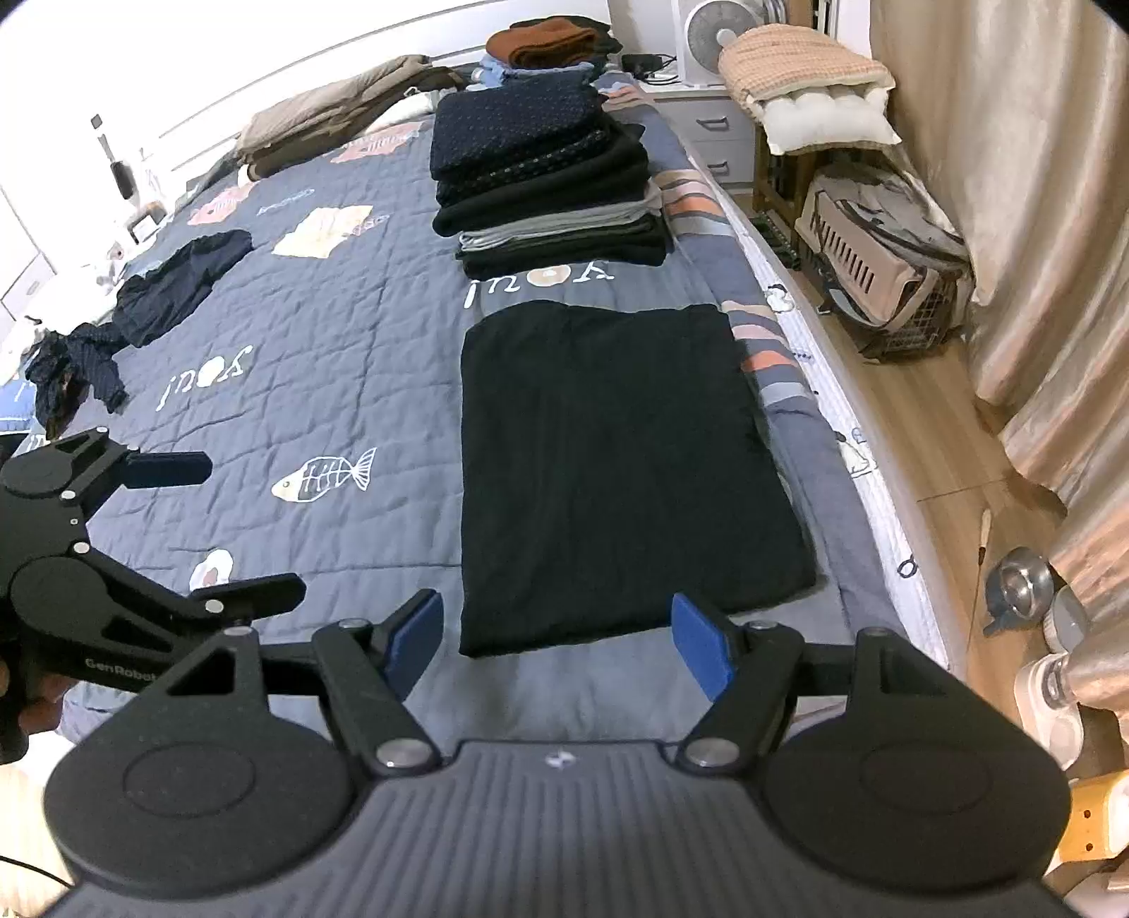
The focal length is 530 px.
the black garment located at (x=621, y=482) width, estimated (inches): 10
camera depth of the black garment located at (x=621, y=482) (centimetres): 44
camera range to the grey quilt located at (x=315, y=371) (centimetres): 63
